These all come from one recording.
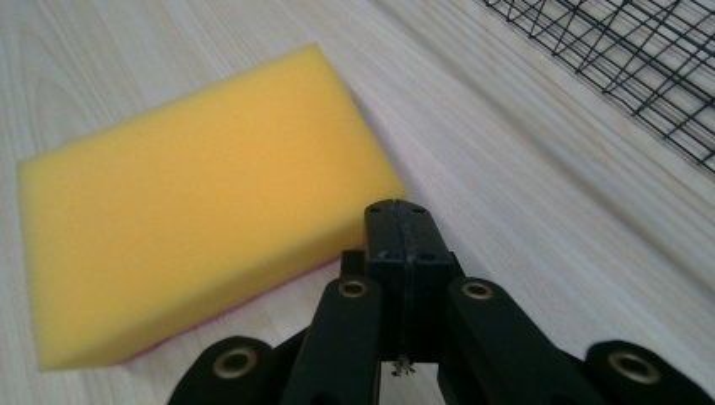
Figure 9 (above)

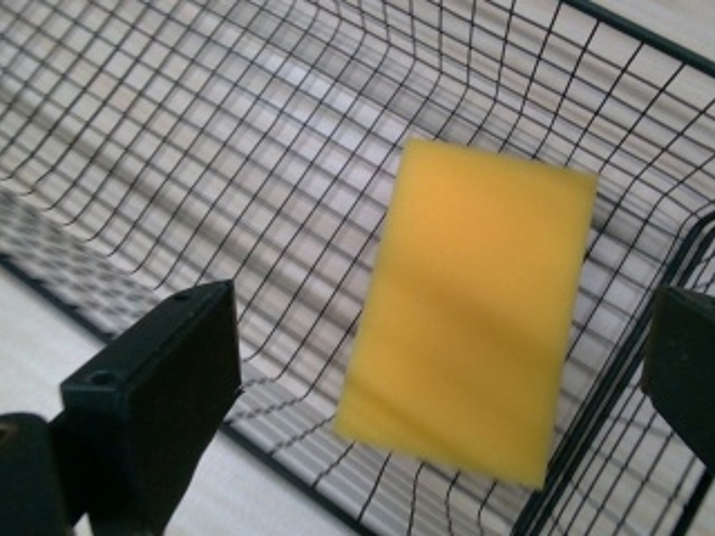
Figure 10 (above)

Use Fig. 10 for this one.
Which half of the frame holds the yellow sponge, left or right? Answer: right
